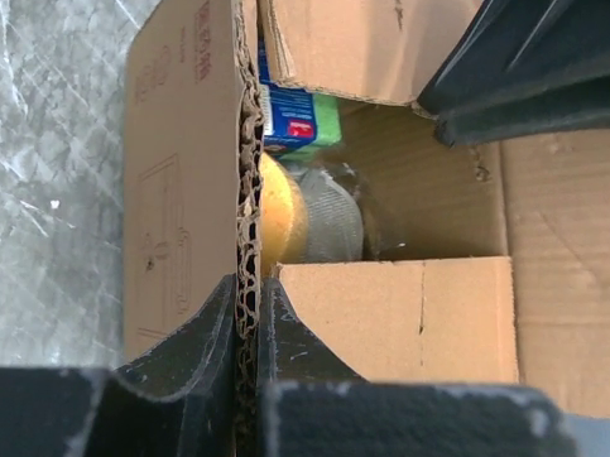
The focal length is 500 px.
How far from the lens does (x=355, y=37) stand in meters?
0.25

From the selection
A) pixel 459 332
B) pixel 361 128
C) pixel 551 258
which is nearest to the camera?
pixel 459 332

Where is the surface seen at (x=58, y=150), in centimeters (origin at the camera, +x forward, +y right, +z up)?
(34.0, -17.5, 5.5)

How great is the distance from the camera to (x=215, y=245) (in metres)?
0.17

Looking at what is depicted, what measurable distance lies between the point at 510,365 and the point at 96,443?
303 millimetres

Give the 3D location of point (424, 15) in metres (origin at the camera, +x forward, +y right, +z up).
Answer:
(0.287, 0.069, 0.122)

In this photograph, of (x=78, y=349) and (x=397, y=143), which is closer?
(x=78, y=349)

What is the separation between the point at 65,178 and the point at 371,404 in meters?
0.36

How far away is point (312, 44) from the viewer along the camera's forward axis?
23.2 centimetres

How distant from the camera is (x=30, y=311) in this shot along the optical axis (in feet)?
1.05

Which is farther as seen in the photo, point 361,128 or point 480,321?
point 361,128

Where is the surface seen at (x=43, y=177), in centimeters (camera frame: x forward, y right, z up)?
(33.3, -18.3, 3.6)

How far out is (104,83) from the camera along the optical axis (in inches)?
14.29

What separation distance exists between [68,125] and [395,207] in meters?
0.25

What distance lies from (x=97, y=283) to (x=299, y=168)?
0.586ft

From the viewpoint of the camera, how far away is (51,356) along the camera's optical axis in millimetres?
324

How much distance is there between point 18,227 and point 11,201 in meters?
0.02

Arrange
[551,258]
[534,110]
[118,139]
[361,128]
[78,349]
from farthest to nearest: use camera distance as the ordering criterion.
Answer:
[361,128] → [118,139] → [78,349] → [551,258] → [534,110]

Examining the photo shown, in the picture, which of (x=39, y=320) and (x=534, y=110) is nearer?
(x=534, y=110)

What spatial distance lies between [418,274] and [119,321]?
0.723 feet

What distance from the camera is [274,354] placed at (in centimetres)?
8.6

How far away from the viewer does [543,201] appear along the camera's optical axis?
0.31 m

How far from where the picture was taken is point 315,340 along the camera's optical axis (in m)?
0.10
